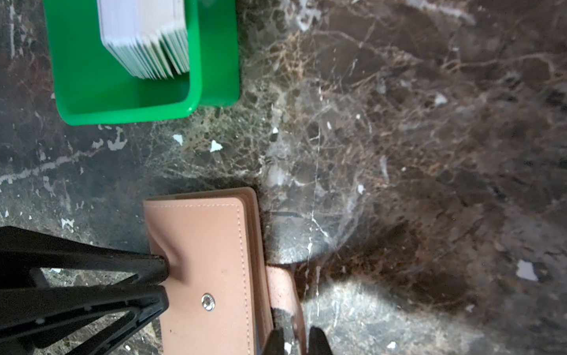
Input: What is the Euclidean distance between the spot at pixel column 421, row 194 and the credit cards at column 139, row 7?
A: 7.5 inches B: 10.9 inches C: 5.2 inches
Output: C: 5.2 inches
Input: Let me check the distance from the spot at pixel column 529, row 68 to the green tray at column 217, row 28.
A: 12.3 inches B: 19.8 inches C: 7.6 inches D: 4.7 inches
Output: D: 4.7 inches
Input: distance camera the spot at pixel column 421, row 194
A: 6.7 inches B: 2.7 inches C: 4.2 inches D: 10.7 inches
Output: C: 4.2 inches
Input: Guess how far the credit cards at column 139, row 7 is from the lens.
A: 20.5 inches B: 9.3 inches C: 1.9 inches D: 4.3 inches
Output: D: 4.3 inches
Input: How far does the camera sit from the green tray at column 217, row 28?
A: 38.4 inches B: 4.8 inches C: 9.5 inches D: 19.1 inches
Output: B: 4.8 inches
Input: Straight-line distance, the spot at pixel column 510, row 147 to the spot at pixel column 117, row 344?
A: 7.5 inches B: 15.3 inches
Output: A: 7.5 inches
